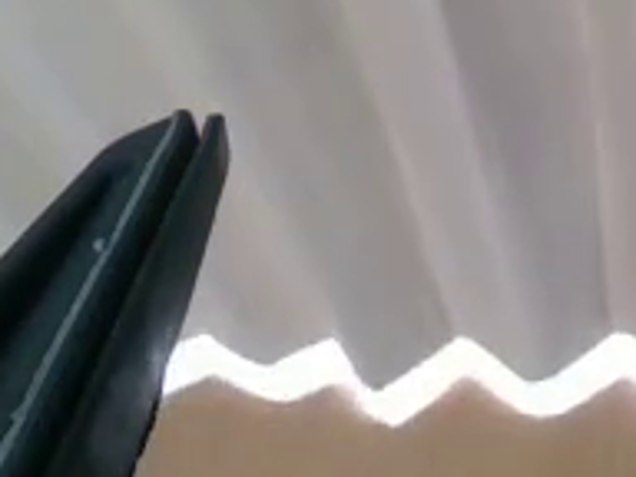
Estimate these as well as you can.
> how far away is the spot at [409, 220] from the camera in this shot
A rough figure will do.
102 centimetres
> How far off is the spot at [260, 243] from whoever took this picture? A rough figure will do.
111 centimetres
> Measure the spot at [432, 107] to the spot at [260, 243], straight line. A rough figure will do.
28 centimetres
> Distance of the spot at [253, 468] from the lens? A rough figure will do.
132 centimetres
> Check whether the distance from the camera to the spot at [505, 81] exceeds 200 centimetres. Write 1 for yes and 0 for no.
0
